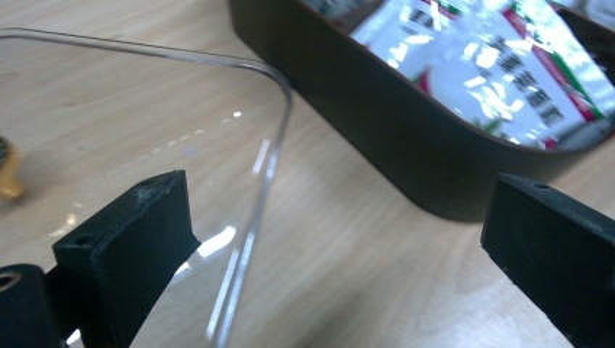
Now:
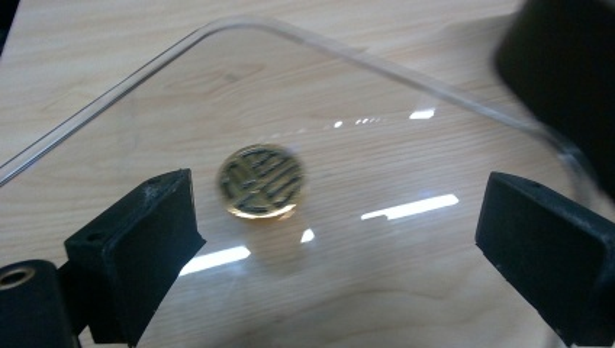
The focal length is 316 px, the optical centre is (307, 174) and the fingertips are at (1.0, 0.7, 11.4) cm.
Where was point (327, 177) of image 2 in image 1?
[78, 152]
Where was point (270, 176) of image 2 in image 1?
out of view
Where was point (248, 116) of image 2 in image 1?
[2, 120]
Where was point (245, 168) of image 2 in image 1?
out of view
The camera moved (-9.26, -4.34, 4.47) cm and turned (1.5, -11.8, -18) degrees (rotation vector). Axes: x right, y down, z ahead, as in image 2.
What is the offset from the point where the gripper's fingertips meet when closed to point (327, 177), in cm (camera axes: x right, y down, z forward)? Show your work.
Same point in image 1: (78, 152)
Lens distortion: small
With the camera's turn undone = (78, 152) rotated by (-1.5, 11.8, 18) degrees = (179, 110)
Parallax in x = 179 - 327 = -148 px
Pixels from centre = 179 - 307 = -128 px
Depth = (focal length * move right - pixels from centre * move ahead) / parallax = (316 * (-9.26) - (-128) * 4.47) / (-148) = (-2926.16 - (-572.16)) / (-148) = -2354 / (-148) = 15.9 cm
Right of the camera = (x - centre x) * depth / focal length = (327 - 307) * 15.9 / 316 = 1.0 cm
Down from the camera = (y - centre y) * depth / focal length = (177 - 174) * 15.9 / 316 = 0.2 cm
From the fingertips = (right, down, depth) - fingertips = (1.0, 0.2, 15.9) - (1.0, 0.7, 11.4) = (0.0, -0.5, 4.5) cm
If I closed now, would that point be between the fingertips? no
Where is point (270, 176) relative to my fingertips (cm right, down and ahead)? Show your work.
Same point in image 1: out of view, so can't triangulate
Estimated depth ~ 11.9 cm
Right of the camera = (x - centre x) * depth / focal length = (270 - 307) * 11.9 / 316 = -1.4 cm
Down from the camera = (y - centre y) * depth / focal length = (176 - 174) * 11.9 / 316 = 0.1 cm
From the fingertips = (right, down, depth) - fingertips = (-1.4, 0.1, 11.9) - (1.0, 0.7, 11.4) = (-2.4, -0.6, 0.5) cm
If I closed now, would that point be between the fingertips? maybe
